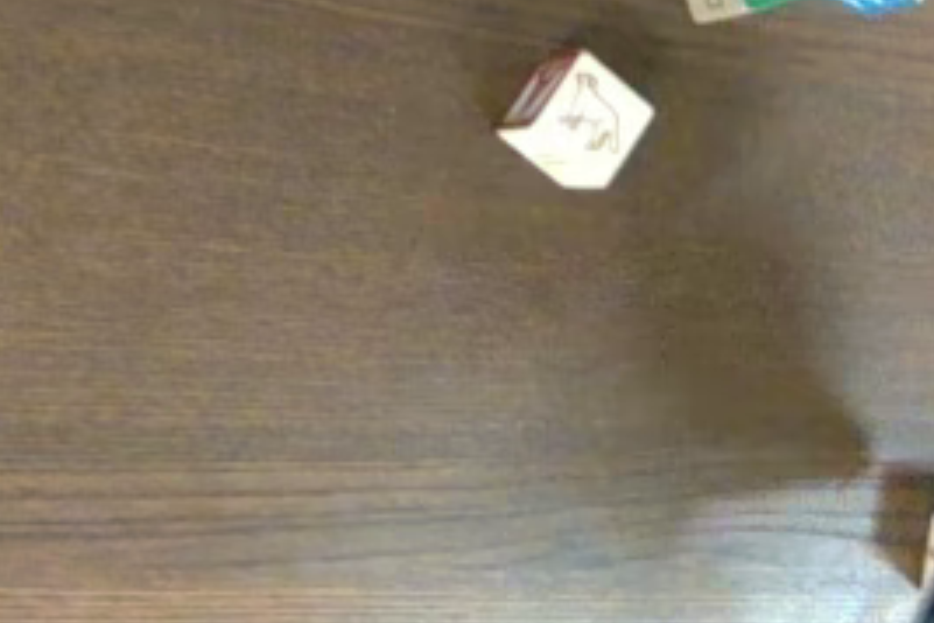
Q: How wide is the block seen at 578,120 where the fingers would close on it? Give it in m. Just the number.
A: 0.036
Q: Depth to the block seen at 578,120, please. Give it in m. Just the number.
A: 0.339
